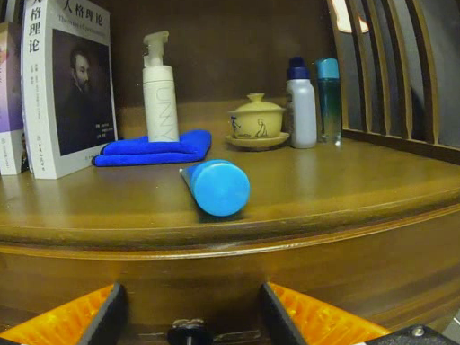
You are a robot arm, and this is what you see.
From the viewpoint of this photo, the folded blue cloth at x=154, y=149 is 35 cm away.
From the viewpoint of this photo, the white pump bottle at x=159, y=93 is 38 cm away.
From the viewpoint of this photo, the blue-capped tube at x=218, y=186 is 16 cm away.
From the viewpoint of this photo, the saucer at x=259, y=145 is 37 cm away.
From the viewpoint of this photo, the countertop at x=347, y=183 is 20 cm away.
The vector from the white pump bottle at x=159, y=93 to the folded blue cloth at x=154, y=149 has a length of 10 cm.
